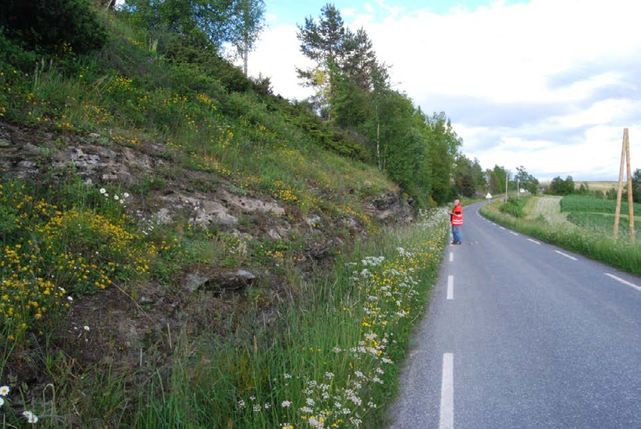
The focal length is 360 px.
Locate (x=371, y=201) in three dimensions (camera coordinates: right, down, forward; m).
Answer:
(2.11, -0.53, 14.82)

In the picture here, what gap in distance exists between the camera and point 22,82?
584 cm

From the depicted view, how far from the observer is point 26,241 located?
12.0ft

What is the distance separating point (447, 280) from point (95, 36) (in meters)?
10.1

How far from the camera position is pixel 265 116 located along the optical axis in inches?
568

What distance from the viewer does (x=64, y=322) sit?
3.09 meters

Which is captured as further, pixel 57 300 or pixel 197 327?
pixel 197 327

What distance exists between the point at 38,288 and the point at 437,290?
7.08 meters

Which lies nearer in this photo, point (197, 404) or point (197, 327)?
point (197, 404)

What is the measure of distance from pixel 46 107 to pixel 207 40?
41.9ft

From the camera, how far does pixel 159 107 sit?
28.0ft

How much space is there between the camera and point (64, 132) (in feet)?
18.0

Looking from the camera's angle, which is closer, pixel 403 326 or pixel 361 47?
pixel 403 326

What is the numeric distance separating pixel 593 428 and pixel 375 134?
2546 centimetres

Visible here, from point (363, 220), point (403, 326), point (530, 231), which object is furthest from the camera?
point (530, 231)

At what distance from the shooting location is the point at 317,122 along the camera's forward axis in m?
20.1

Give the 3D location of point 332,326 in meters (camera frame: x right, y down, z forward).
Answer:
(0.14, 1.31, 4.16)

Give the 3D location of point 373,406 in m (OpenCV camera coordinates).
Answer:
(0.46, 1.67, 3.10)

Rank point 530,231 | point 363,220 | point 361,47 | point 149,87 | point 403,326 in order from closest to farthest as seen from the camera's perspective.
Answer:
1. point 403,326
2. point 149,87
3. point 363,220
4. point 530,231
5. point 361,47

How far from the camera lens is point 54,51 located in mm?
7254

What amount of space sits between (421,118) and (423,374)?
5120cm

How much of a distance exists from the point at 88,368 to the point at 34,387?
35 centimetres

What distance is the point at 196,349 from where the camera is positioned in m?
3.47
